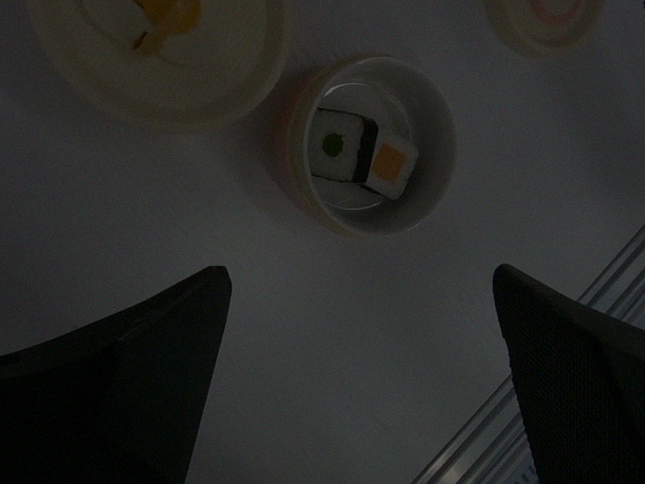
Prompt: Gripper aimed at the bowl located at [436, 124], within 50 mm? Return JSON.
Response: {"estimate": false}

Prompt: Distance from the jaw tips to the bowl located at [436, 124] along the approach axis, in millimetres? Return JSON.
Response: {"estimate_mm": 163}

